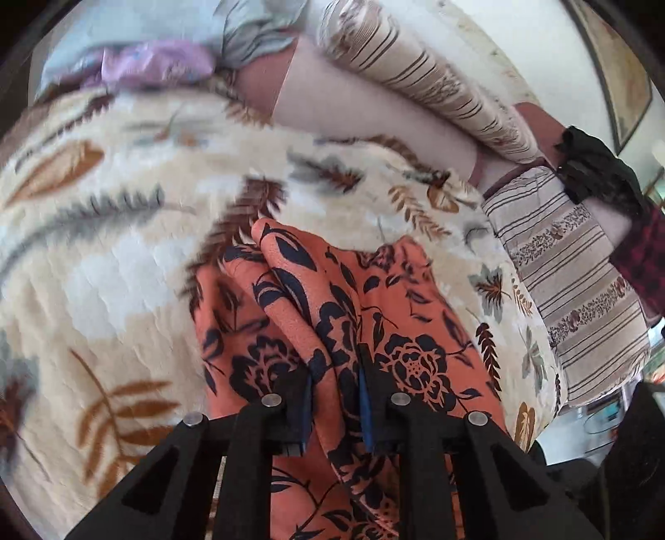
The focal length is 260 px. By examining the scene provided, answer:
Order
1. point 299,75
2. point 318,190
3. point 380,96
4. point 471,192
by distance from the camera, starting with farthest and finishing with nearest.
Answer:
point 471,192 > point 380,96 > point 299,75 > point 318,190

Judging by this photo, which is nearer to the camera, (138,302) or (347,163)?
(138,302)

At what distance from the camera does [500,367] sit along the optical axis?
306 millimetres

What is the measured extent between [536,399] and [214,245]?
1.785 feet

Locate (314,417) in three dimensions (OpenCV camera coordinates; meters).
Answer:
(-0.007, 0.055, 0.094)

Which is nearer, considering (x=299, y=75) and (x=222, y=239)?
(x=222, y=239)

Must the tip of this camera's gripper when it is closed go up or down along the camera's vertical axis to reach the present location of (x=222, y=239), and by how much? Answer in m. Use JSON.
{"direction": "up", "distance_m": 0.077}

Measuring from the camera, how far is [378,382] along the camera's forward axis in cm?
9.1

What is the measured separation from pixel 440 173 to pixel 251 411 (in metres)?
0.666

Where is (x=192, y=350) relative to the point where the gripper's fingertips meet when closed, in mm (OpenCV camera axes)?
(-98, 11, 25)

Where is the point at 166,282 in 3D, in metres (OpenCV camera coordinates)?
(-0.130, -0.002, 0.170)

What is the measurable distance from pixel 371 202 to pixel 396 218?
0.158ft

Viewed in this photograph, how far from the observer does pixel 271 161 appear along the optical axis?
327 millimetres

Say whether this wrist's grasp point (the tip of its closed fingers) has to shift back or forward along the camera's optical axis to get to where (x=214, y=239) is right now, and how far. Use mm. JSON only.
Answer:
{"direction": "forward", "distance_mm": 85}

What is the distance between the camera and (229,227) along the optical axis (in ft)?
0.758

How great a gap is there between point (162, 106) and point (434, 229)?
541 mm

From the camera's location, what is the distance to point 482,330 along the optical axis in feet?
1.095

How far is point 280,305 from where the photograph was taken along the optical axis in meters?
0.117

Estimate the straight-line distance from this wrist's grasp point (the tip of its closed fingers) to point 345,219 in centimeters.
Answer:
22.7

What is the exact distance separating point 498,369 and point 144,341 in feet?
1.370

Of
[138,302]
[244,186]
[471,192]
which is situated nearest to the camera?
[138,302]

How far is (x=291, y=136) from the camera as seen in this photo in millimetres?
407

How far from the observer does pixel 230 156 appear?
0.289 meters

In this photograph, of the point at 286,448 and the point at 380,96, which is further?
the point at 380,96

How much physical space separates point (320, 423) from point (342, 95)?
57.3cm

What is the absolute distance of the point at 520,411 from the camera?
275mm

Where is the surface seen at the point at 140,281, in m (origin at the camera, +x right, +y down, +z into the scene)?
(-0.149, -0.002, 0.158)
